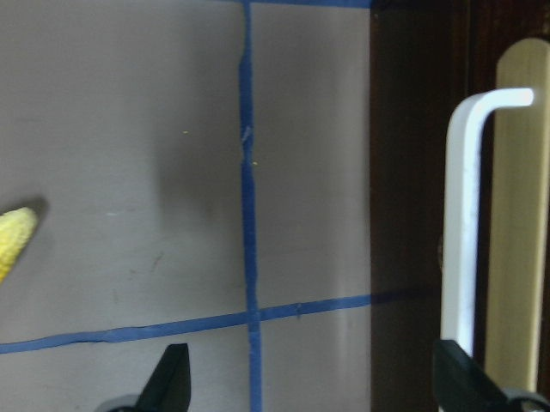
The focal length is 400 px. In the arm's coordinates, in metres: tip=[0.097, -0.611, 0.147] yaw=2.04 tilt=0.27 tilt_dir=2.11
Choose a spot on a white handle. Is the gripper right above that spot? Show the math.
White handle: at (468, 116)
Going straight down, the gripper lands at: (241, 263)
Gap right in the picture: about 0.070 m
Gap up in the picture: about 0.094 m
Picture right, in the arm's axes = (cos(yaw), sin(yaw)) = (cos(2.04), sin(2.04)) = (-0.452, 0.892)
Picture up, in the arm's axes = (-sin(yaw), cos(yaw)) = (-0.892, -0.452)
Move = gap right * picture right + gap up * picture up = 0.070 * (-0.452, 0.892) + 0.094 * (-0.892, -0.452) = (-0.115, 0.020) m
Goal = tip + move = (0.097, -0.611) + (-0.115, 0.020) = (-0.018, -0.591) m
Length of the move = sqrt((-0.115)^2 + 0.020^2) = 0.117 m
Lined up (within 0.02 m)? 0.117 >= 0.02, so no
